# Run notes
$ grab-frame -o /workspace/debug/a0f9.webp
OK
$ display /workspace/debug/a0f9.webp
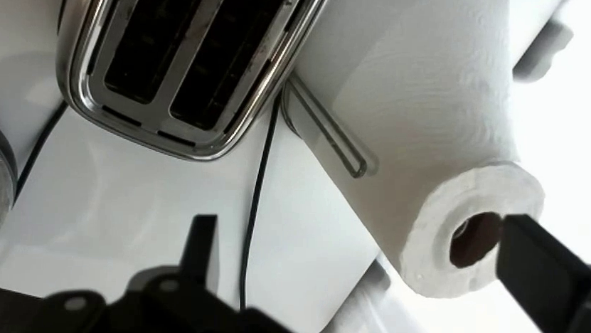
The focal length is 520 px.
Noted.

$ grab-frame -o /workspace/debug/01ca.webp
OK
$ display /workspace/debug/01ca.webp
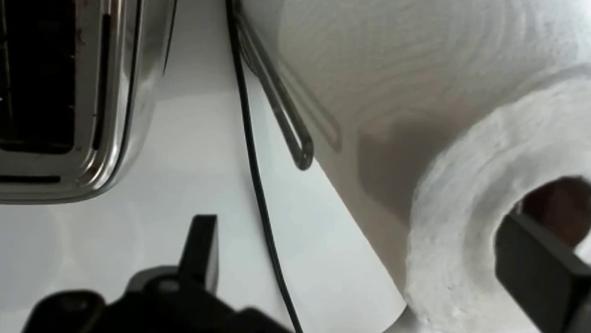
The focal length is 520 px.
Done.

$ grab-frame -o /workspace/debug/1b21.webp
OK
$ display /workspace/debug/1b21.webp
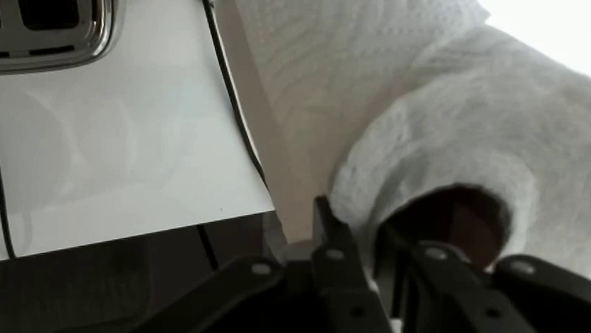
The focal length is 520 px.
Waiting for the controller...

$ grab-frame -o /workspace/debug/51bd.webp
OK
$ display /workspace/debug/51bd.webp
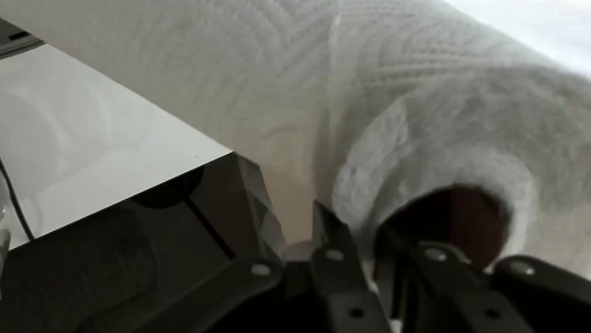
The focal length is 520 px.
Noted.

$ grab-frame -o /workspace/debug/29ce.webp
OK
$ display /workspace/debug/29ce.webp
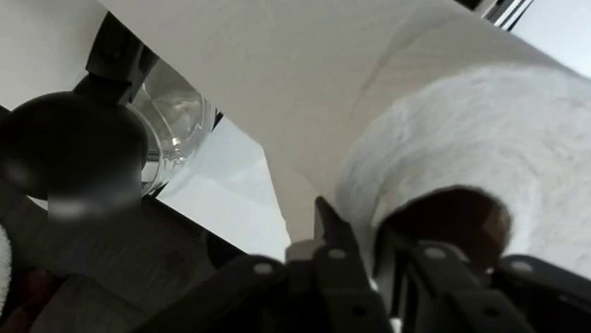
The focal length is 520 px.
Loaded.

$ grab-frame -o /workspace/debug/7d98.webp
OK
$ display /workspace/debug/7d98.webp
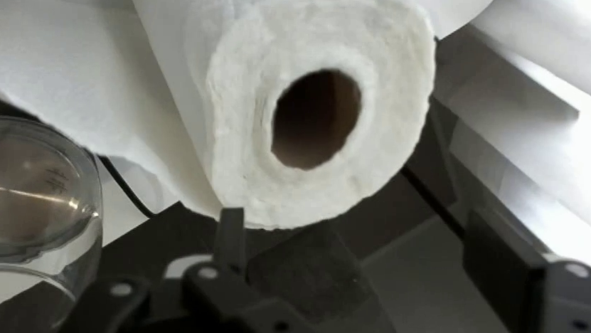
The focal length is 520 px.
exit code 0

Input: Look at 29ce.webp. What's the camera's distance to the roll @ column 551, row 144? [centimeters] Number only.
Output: 14.4
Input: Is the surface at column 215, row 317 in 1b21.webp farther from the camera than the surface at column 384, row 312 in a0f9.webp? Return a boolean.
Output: false
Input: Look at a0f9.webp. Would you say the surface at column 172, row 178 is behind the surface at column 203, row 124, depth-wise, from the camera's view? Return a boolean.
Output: true
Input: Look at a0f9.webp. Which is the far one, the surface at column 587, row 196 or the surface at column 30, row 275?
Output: surface at column 587, row 196
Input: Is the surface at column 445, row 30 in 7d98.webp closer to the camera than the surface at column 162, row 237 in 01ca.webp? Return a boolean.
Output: false
